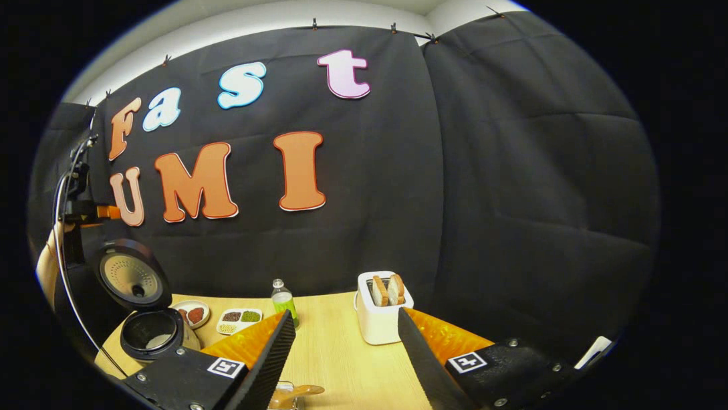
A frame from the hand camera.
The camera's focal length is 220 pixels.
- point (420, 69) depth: 746 mm
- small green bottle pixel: (283, 300)
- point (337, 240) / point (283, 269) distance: 252 mm
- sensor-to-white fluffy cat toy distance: white fluffy cat toy not found
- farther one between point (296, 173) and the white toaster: point (296, 173)
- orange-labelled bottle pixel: not in frame
